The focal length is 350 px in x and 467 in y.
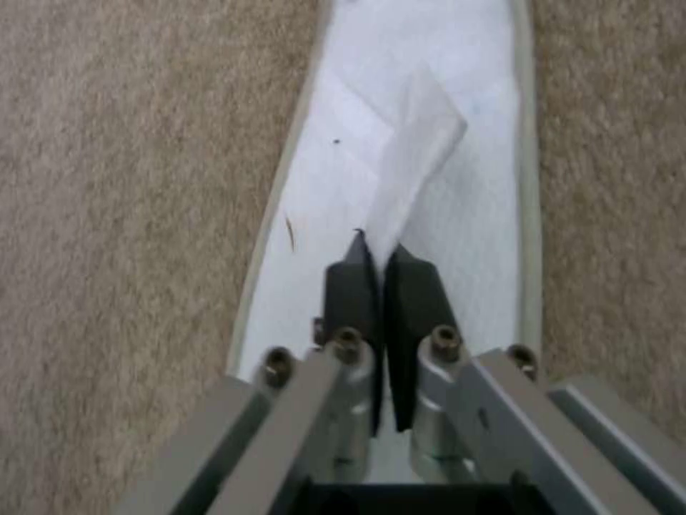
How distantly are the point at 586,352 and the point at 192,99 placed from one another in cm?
20.7

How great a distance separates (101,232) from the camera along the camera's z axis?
19.5cm

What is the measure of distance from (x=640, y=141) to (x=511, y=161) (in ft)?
0.14

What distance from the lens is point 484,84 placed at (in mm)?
150

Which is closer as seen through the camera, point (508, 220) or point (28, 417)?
point (508, 220)

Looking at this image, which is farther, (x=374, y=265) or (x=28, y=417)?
(x=28, y=417)

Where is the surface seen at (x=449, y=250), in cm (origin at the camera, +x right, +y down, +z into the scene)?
(4.4, -0.2, 14.1)

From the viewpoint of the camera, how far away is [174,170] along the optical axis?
0.19m

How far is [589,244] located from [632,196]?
0.02m

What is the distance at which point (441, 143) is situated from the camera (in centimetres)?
12.8

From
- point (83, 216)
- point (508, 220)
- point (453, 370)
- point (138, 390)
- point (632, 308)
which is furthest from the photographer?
point (83, 216)

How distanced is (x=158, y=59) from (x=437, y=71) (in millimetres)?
169

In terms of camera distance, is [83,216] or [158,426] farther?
[83,216]

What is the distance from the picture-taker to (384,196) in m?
0.14

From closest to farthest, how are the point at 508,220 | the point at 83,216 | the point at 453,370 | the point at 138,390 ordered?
the point at 453,370
the point at 508,220
the point at 138,390
the point at 83,216

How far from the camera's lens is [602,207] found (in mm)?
123

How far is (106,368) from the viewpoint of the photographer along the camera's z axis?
0.565 ft

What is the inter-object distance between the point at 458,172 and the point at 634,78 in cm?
6.8

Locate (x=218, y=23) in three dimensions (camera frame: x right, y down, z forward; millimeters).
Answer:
(-74, -103, 204)

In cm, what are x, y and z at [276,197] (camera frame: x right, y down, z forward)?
(-3.2, -2.1, 16.6)

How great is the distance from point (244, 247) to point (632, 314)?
0.500 ft

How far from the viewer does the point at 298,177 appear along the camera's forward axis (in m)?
0.17

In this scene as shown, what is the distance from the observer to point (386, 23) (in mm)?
172
